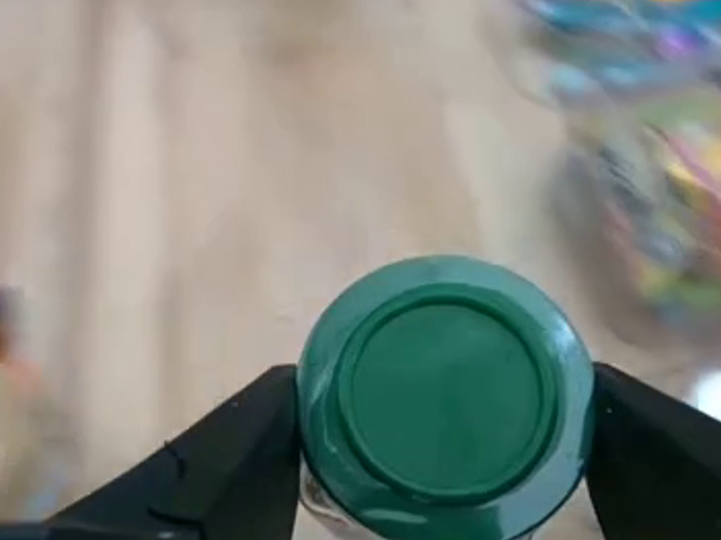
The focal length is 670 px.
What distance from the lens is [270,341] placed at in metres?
0.372

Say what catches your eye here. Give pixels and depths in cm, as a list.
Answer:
- green lid (446, 391): 9.4 cm

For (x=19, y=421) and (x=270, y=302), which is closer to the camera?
(x=19, y=421)

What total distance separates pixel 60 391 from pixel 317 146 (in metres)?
0.226

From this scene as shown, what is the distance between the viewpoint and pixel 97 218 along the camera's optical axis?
1.334 feet

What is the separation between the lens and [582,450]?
92 mm

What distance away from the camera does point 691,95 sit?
412mm

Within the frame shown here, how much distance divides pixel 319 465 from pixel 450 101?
1.445 feet

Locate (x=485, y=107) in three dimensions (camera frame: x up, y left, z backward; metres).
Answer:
(0.122, -0.094, -0.498)

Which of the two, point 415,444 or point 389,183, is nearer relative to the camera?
point 415,444

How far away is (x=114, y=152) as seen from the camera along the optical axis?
436mm

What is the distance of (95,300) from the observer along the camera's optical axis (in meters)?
0.375

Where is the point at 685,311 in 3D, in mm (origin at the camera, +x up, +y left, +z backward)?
(-24, -190, -385)

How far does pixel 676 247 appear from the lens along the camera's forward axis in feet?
1.195

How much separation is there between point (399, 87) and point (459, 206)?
118mm

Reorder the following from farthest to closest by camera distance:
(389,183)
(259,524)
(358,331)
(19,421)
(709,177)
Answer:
(389,183)
(709,177)
(19,421)
(358,331)
(259,524)

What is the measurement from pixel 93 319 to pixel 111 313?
1.0 cm

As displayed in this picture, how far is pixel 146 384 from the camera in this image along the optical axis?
35.0cm
